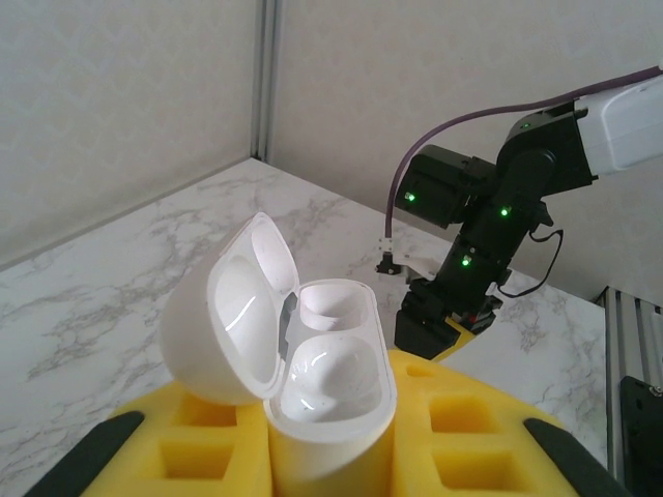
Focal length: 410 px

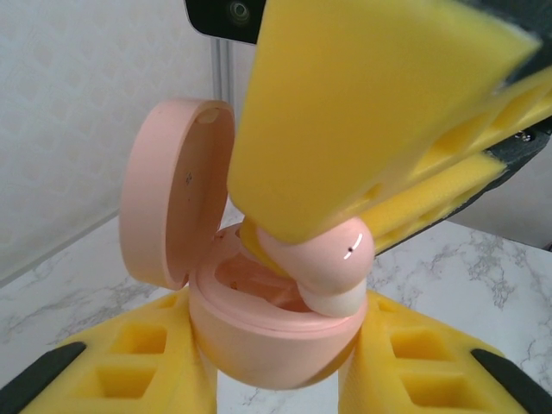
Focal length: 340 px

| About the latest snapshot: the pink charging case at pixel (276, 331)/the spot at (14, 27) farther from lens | the spot at (14, 27) |
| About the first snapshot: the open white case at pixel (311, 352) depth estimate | 7.5 centimeters |
